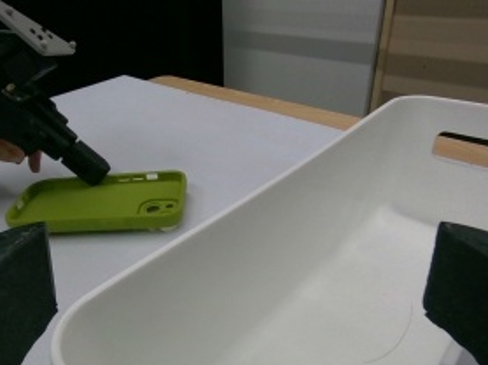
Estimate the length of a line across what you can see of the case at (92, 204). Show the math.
Real span ≈ 15.8 cm
Edges: (8, 209), (187, 199)
Span in pixels = √((187 - 8)² + (209 - 199)²) = 179 px
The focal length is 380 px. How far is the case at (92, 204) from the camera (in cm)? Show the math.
Depth = focal length · real span / span in pixels = 380 · 15.8 / 179 = 33.5 cm
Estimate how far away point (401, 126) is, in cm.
26.8
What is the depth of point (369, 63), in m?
1.392
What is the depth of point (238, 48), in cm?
171.6
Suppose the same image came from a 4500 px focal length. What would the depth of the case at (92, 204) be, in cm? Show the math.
Depth = focal length · real span / span in pixels = 4500 · 15.8 / 179 = 397.2 cm
